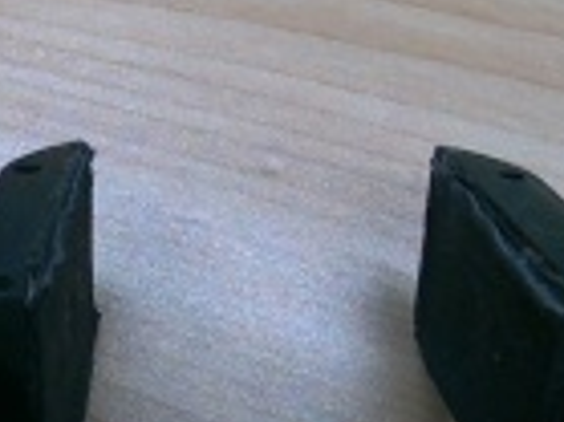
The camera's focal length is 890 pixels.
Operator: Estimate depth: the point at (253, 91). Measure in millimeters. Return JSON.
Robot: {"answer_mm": 127}
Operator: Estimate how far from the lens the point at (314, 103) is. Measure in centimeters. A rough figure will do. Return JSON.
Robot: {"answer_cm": 13}
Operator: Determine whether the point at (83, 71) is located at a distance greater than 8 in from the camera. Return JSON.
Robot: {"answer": false}
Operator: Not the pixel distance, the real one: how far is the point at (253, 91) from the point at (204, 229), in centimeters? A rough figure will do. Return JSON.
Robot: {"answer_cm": 2}
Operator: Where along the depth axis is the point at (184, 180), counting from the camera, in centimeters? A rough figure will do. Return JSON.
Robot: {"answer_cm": 12}
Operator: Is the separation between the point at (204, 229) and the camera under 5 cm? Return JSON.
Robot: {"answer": false}
